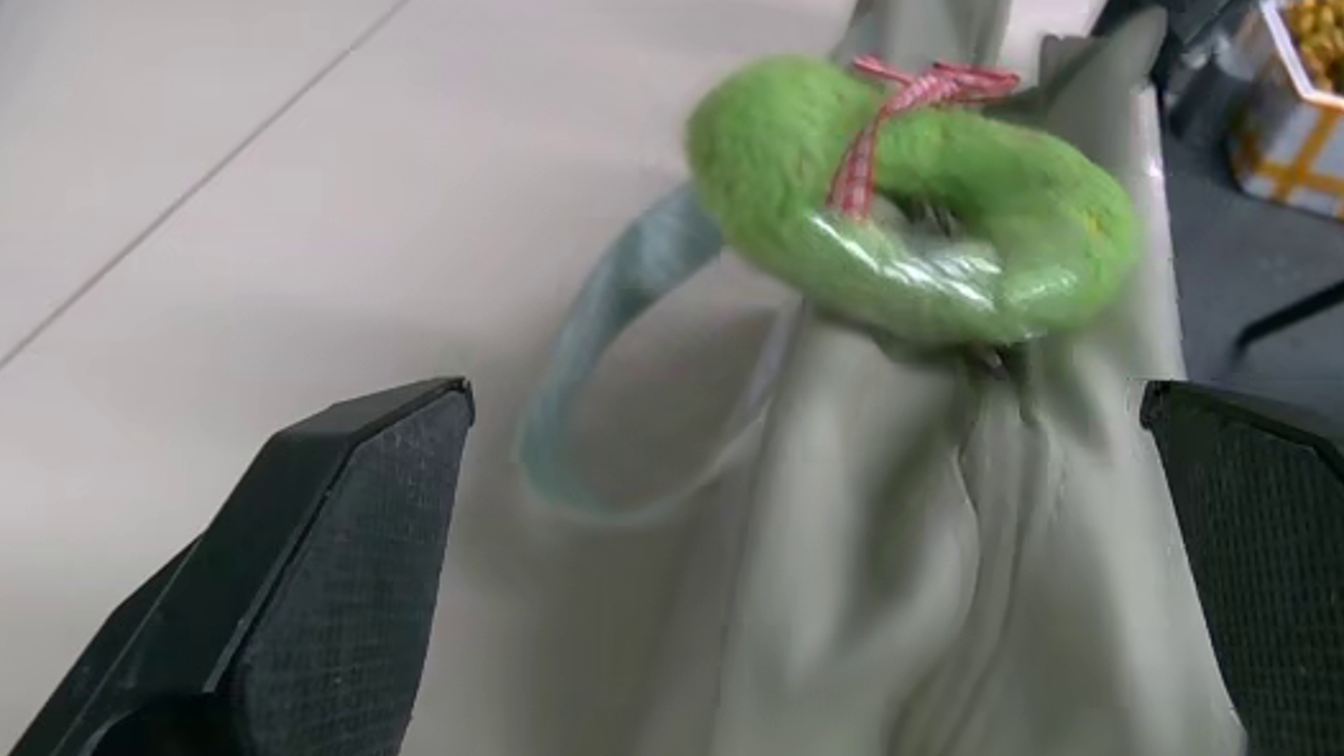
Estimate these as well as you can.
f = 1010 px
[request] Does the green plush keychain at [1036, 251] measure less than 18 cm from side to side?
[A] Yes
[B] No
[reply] A
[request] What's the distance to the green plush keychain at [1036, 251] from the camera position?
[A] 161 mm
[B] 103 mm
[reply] A
